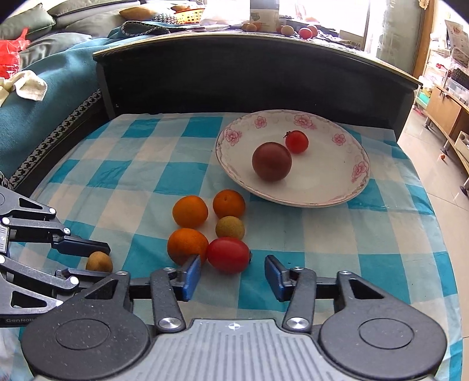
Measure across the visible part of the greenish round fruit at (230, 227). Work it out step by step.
Real size ≈ 2.6 cm
Opposite edges: (216, 225), (244, 229)
Apparent size = √((244 − 216)² + (229 − 225)²) = 28 px
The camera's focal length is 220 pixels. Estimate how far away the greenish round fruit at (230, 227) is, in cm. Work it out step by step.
Depth = focal length × real size / apparent size = 220 × 2.6 / 28 = 20.4 cm
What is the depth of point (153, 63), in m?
0.32
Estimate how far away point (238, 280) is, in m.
0.18
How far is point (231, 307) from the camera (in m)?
0.16
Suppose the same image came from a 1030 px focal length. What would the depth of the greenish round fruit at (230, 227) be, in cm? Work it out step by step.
Depth = focal length × real size / apparent size = 1030 × 2.6 / 28 = 95.6 cm
